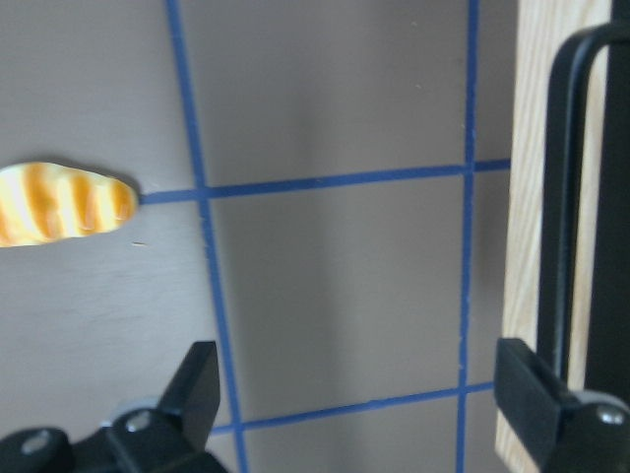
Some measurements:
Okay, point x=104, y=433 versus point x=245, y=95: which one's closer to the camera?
point x=104, y=433
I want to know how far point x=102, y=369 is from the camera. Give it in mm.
~409 mm
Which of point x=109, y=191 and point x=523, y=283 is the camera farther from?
point x=109, y=191
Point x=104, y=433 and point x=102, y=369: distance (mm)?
~355 mm
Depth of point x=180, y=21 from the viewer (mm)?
~337 mm
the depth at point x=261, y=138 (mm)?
~372 mm
